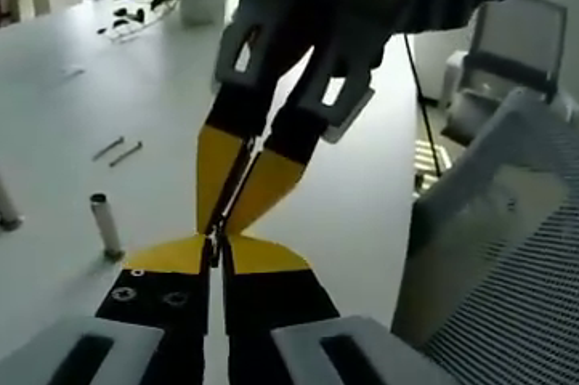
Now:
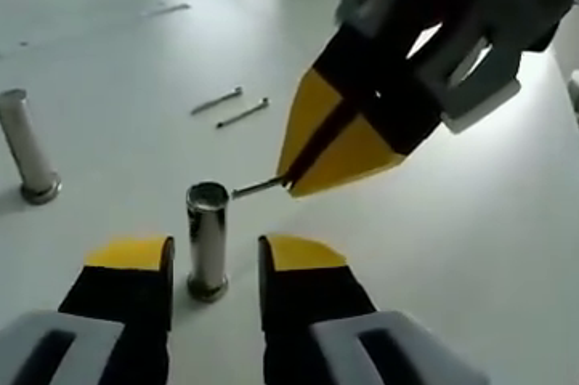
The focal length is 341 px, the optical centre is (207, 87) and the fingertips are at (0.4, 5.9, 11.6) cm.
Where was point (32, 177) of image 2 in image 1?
[7, 213]
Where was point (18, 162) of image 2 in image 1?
out of view
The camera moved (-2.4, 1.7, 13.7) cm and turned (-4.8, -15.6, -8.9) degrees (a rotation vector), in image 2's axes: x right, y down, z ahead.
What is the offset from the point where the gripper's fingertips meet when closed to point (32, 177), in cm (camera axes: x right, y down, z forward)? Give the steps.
Same point in image 1: (7, 213)
Lens distortion: too large to triangulate
Depth ≈ 16.7 cm
Right of the camera ≈ -9.7 cm
Down from the camera ≈ 5.0 cm
From the fingertips = (right, down, depth) - fingertips = (-9.7, 5.0, 16.7) - (0.4, 5.9, 11.6) = (-10.1, -0.9, 5.1) cm
Is that point where the fingertips would close? no
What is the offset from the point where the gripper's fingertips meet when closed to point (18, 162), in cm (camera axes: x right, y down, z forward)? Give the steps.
Same point in image 1: out of view, so can't triangulate
Depth ≈ 16.2 cm
Right of the camera ≈ -10.3 cm
Down from the camera ≈ 4.1 cm
From the fingertips = (right, down, depth) - fingertips = (-10.3, 4.1, 16.2) - (0.4, 5.9, 11.6) = (-10.7, -1.8, 4.6) cm
Is that point where the fingertips would close? no
